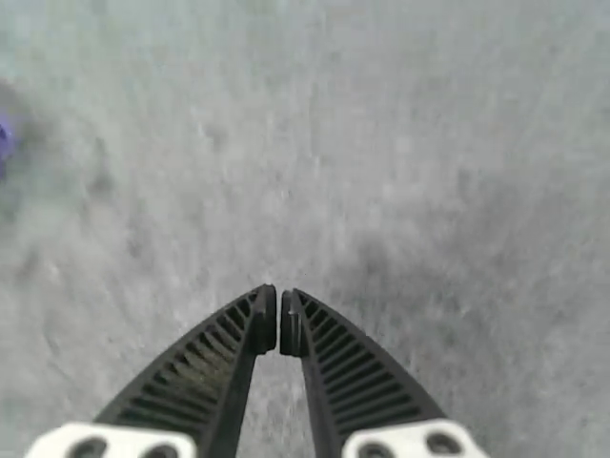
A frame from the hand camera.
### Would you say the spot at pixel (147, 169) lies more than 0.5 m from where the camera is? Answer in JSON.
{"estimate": false}

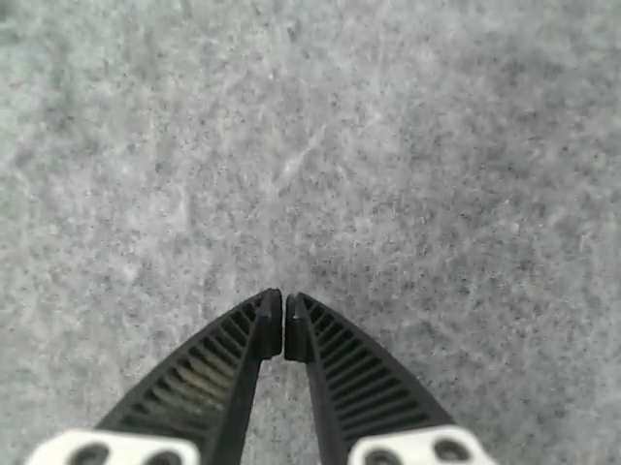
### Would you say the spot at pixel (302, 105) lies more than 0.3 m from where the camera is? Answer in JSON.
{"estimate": false}

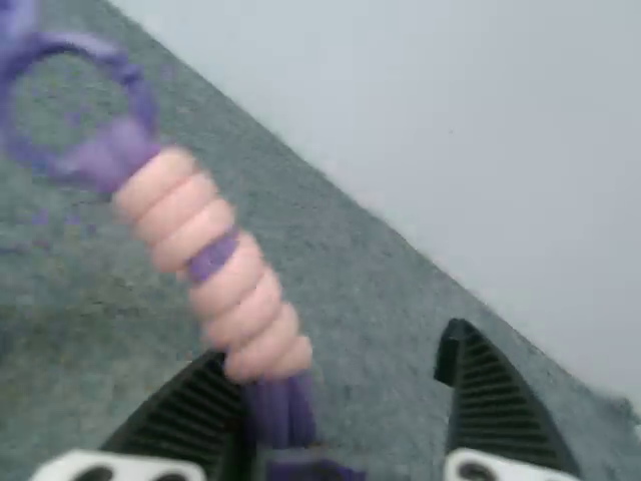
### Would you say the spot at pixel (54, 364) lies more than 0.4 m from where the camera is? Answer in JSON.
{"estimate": false}

